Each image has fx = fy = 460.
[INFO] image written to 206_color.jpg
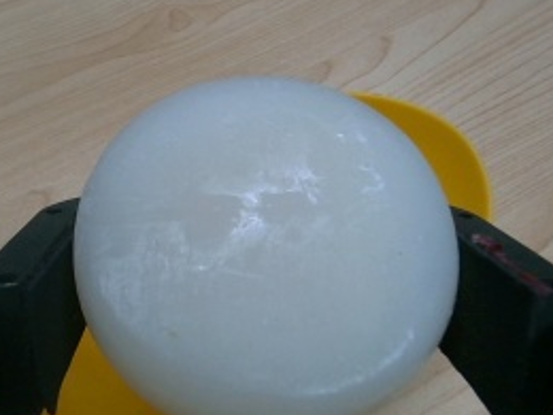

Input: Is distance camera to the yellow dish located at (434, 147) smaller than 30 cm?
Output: yes
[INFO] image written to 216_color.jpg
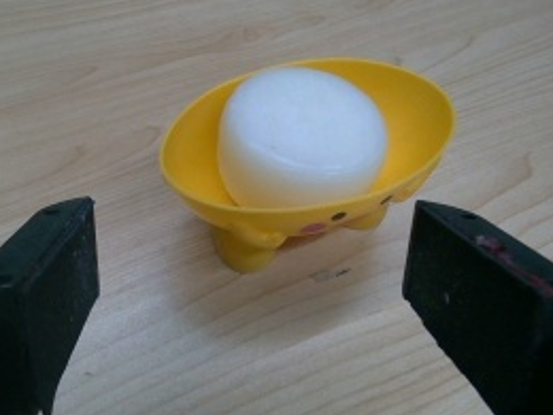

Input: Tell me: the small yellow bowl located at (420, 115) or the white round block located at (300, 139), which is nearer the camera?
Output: the white round block
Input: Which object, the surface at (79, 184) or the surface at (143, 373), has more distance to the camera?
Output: the surface at (79, 184)
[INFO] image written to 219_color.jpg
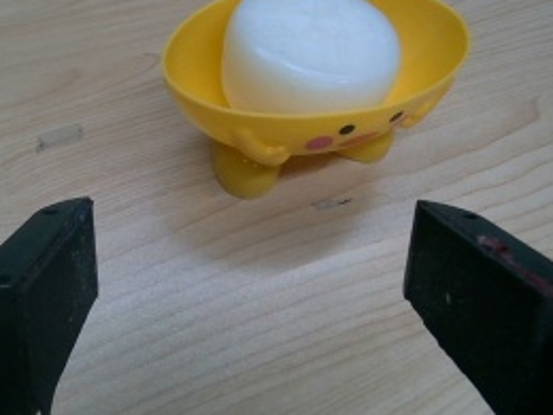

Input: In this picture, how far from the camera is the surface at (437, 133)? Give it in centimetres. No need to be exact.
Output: 25 cm
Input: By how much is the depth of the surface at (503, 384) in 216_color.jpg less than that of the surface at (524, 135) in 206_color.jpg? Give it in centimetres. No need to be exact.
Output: 13 cm
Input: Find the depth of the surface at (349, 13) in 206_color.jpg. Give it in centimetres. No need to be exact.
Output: 23 cm
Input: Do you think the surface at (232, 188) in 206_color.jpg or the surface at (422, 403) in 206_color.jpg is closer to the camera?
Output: the surface at (232, 188) in 206_color.jpg
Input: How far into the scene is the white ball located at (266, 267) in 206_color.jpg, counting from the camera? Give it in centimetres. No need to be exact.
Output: 7 cm
